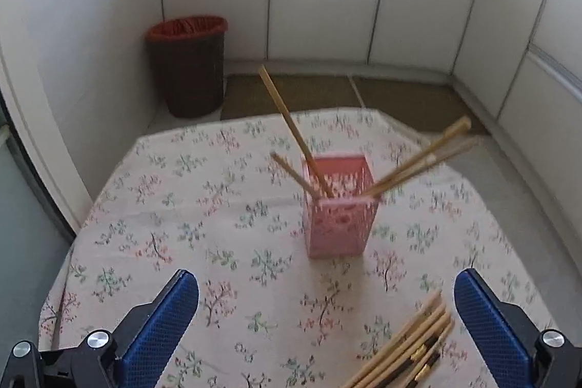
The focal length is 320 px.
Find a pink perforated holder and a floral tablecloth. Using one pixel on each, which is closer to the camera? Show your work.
Pink perforated holder: pixel (340, 210), depth ≈ 31.4 cm
Floral tablecloth: pixel (205, 240), depth ≈ 36.9 cm
Depths: 31.4 < 36.9
Closer: pink perforated holder
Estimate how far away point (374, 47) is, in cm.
117.8
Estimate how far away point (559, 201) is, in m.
0.75
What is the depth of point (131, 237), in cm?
35.3
